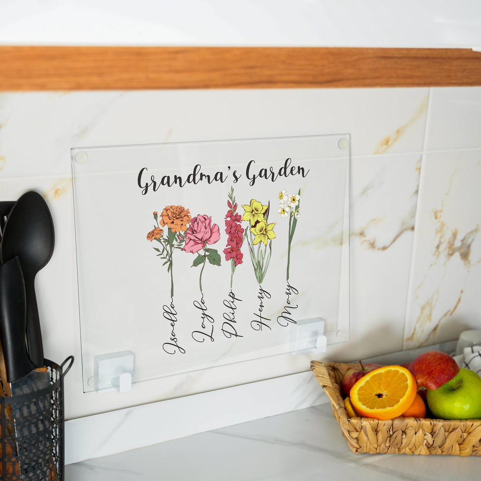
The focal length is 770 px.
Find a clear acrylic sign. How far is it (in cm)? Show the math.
Location: (210, 248)
Edge pixels: (79, 283), (348, 211)
Size in pixels = sqrt((348 - 79)**2 + (283 - 211)**2) = 278 px
Physical size ~ 35.3 cm
Distance from the camera = focal length * physical size / size in pixels = 770 * 35.3 / 278 = 97.8 cm
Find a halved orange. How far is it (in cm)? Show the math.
Location: (384, 392)
Edge pixels: (352, 404), (415, 381)
Size in pixels = sqrt((415 - 352)**2 + (404 - 381)**2) = 67 px
Physical size ~ 8.6 cm
Distance from the camera = focal length * physical size / size in pixels = 770 * 8.6 / 67 = 98.8 cm
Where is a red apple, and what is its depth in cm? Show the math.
Location: (433, 369)
Edge pixels: (411, 372), (458, 366)
Size in pixels = sqrt((458 - 411)**2 + (372 - 366)**2) = 47 px
Physical size ~ 6.2 cm
Distance from the camera = focal length * physical size / size in pixels = 770 * 6.2 / 47 = 101.6 cm
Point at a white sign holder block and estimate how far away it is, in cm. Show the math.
Location: (114, 372)
Edge pixels: (98, 392), (129, 350)
Size in pixels = sqrt((129 - 98)**2 + (392 - 350)**2) = 52 px
Physical size ~ 6.4 cm
Distance from the camera = focal length * physical size / size in pixels = 770 * 6.4 / 52 = 94.8 cm
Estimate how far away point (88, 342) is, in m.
0.93
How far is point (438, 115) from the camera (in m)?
1.06
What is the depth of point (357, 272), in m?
1.07
